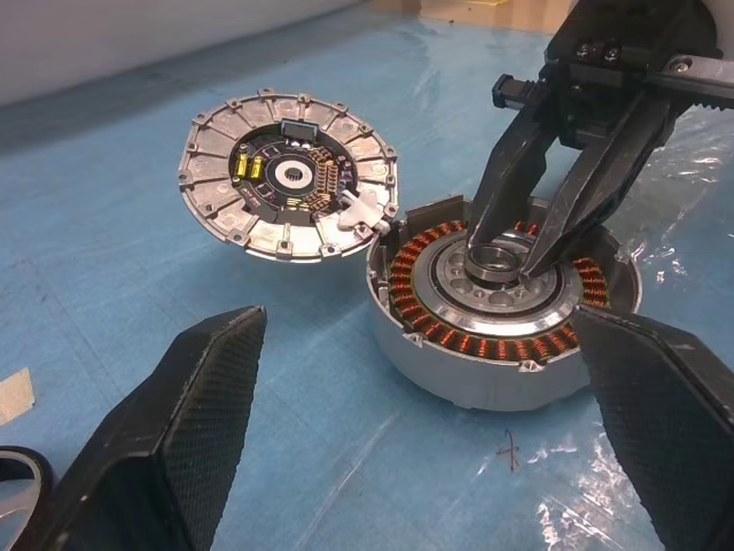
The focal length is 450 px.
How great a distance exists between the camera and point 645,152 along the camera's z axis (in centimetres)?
14.4

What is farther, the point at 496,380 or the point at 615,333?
the point at 496,380

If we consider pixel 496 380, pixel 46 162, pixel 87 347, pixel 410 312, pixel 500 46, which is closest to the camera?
pixel 496 380

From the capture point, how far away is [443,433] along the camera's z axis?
0.148 metres

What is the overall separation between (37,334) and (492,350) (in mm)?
200

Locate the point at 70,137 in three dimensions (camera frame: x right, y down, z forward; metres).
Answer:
(-0.254, -0.121, 0.383)

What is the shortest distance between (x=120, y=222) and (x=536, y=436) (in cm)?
25.4

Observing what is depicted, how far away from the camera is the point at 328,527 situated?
0.129 meters

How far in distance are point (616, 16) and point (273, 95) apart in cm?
13.7

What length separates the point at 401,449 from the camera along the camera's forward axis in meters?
0.145

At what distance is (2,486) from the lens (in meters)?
0.148

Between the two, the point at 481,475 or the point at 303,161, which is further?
the point at 303,161

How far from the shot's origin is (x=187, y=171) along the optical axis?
0.175 m

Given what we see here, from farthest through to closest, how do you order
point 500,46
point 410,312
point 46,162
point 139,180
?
1. point 500,46
2. point 46,162
3. point 139,180
4. point 410,312

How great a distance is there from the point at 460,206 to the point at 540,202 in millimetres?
32

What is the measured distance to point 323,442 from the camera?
0.150m

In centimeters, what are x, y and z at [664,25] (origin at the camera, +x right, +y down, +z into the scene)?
(9.3, -7.9, 13.9)

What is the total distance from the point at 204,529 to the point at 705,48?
198mm

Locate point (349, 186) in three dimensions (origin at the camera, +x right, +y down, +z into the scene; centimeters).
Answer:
(-0.8, -3.9, 19.4)

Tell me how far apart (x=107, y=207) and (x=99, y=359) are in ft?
0.449

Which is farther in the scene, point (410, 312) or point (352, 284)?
point (352, 284)

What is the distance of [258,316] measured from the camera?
3.75 inches

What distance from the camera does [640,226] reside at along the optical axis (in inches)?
8.66
